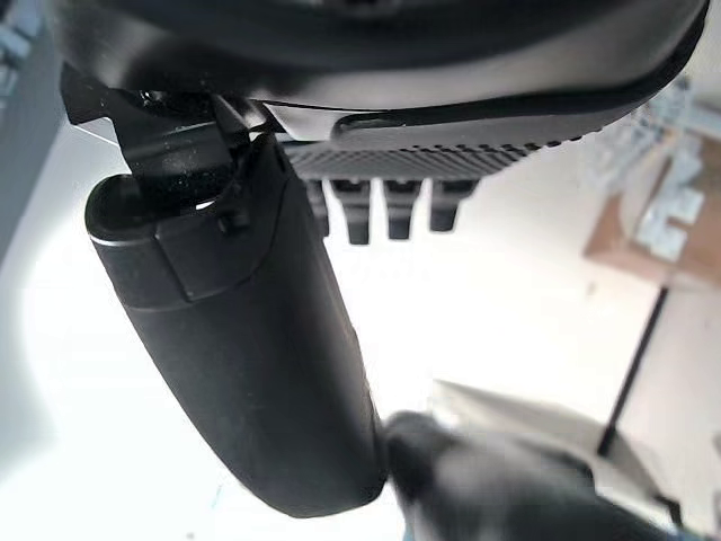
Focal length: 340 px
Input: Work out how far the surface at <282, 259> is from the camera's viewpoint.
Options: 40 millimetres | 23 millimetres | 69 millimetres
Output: 69 millimetres
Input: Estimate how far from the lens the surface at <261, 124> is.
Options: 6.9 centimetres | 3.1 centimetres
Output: 6.9 centimetres
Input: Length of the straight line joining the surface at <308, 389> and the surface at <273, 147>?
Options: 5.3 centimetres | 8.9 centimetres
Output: 5.3 centimetres
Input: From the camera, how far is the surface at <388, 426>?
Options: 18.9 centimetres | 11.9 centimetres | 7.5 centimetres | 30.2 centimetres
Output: 11.9 centimetres
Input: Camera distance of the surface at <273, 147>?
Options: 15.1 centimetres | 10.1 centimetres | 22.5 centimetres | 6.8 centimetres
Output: 6.8 centimetres
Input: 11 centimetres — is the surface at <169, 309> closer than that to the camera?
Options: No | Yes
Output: Yes
